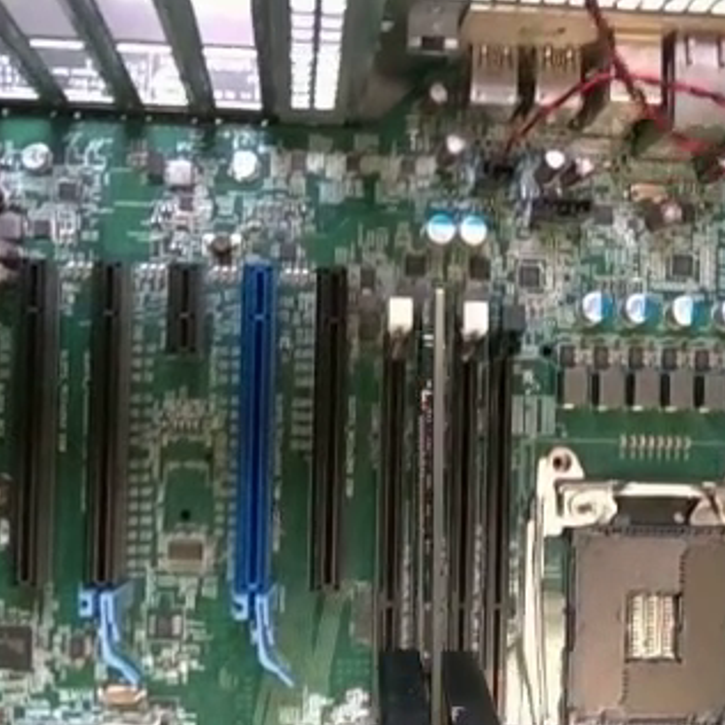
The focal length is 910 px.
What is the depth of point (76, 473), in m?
0.254
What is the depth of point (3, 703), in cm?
25.2
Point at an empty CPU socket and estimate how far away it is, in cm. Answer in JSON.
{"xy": [659, 597], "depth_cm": 26.5}
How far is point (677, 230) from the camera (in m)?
0.268
